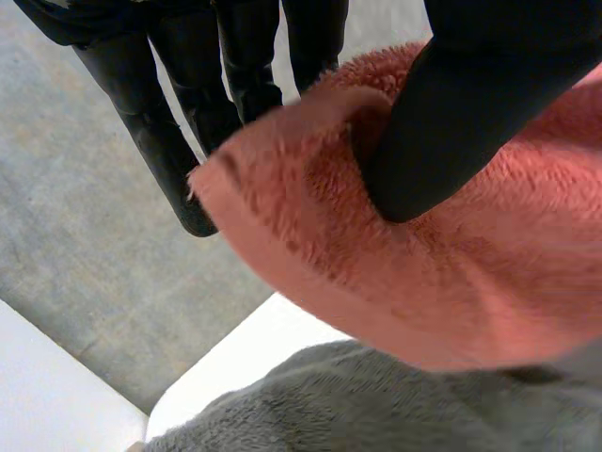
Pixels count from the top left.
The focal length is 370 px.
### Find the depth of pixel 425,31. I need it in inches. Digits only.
25.7

